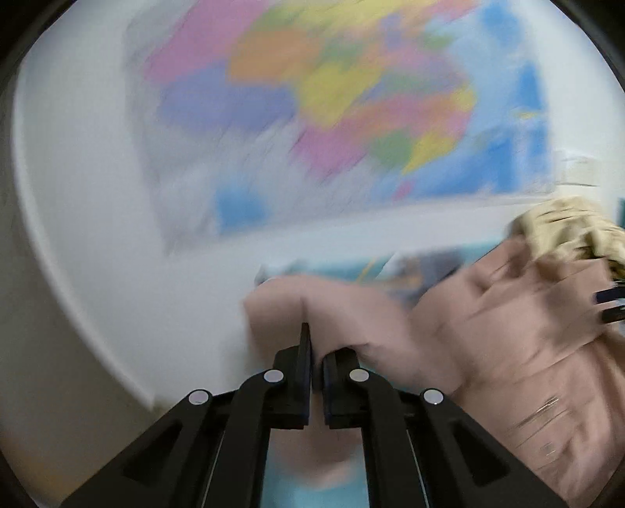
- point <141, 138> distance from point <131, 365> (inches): 39.5
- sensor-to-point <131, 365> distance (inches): 32.8
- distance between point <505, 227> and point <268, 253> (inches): 21.1
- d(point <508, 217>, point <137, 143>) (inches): 33.0
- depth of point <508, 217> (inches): 15.5
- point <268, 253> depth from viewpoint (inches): 19.3
